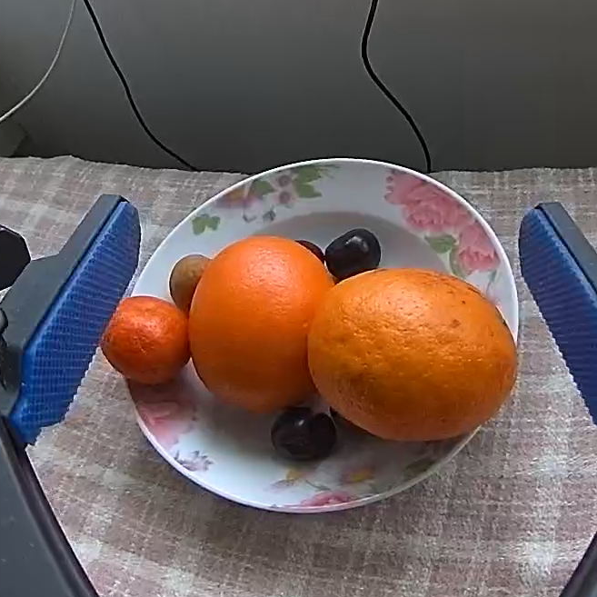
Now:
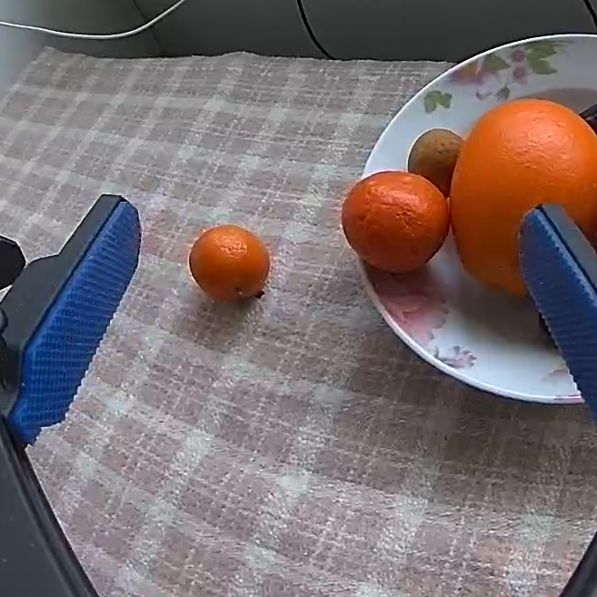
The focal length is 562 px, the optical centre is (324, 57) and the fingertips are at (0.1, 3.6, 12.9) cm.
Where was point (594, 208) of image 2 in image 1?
[300, 347]
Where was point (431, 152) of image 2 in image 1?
[183, 278]
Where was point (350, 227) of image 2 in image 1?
[104, 345]
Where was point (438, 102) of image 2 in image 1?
[206, 224]
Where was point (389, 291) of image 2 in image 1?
[145, 398]
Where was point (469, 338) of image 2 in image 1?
[210, 444]
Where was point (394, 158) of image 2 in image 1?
[156, 280]
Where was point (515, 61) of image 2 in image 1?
[281, 185]
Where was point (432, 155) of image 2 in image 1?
[184, 281]
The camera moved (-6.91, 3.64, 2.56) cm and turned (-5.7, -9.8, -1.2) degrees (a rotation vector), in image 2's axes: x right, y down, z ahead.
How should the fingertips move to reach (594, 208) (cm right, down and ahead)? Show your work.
Same point in image 1: (300, 347)
Lens distortion: too large to triangulate
Depth ~ 17.1 cm
Right of the camera ~ 9.2 cm
Down from the camera ~ 5.2 cm
From the fingertips = (right, down, depth) - fingertips = (9.2, 5.2, 17.1) - (0.1, 3.6, 12.9) = (9.1, 1.6, 4.2) cm
Between the fingers? no
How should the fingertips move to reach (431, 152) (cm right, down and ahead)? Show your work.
Same point in image 1: (183, 278)
Lens distortion: too large to triangulate
Depth ~ 23.0 cm
Right of the camera ~ 4.5 cm
Down from the camera ~ 4.0 cm
From the fingertips = (right, down, depth) - fingertips = (4.5, 4.0, 23.0) - (0.1, 3.6, 12.9) = (4.4, 0.4, 10.1) cm
Between the fingers? no
